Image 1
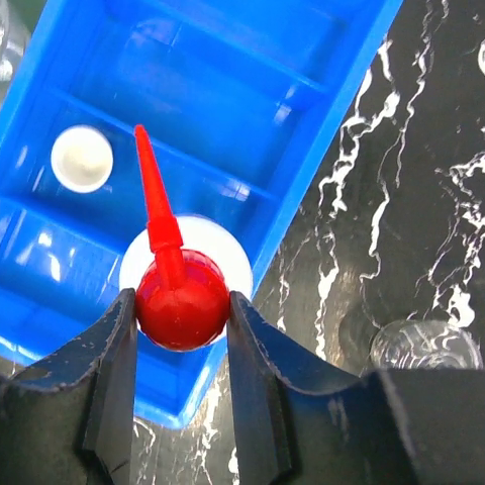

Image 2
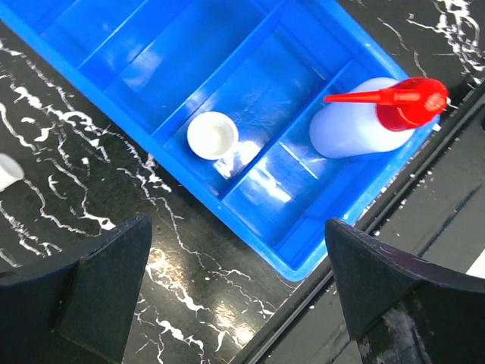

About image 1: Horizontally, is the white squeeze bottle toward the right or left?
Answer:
left
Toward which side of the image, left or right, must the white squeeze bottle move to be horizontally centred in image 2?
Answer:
left
